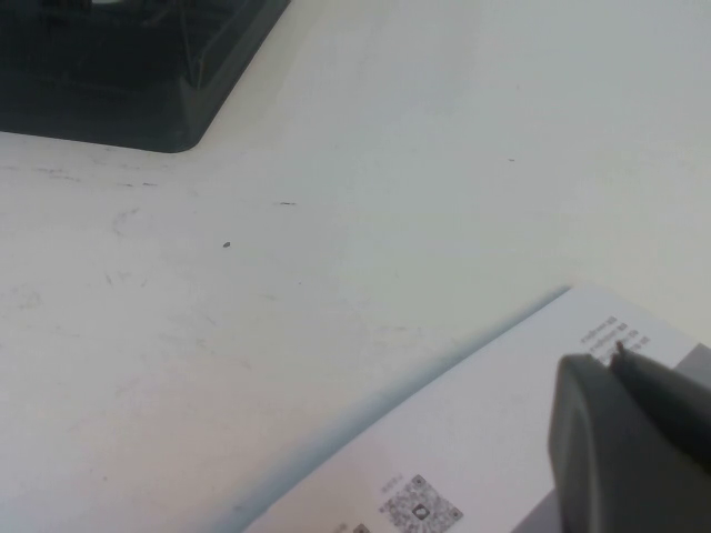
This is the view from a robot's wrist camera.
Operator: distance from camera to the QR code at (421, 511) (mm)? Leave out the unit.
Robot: 226
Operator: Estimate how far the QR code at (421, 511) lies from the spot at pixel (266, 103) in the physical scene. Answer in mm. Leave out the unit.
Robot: 322
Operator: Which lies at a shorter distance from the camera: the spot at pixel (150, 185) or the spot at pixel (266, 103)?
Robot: spot at pixel (150, 185)
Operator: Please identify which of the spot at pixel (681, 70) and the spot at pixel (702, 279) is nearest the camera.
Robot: spot at pixel (702, 279)
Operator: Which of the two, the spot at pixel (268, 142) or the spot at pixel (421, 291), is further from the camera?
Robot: spot at pixel (268, 142)
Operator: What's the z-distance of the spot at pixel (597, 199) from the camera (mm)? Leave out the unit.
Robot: 390
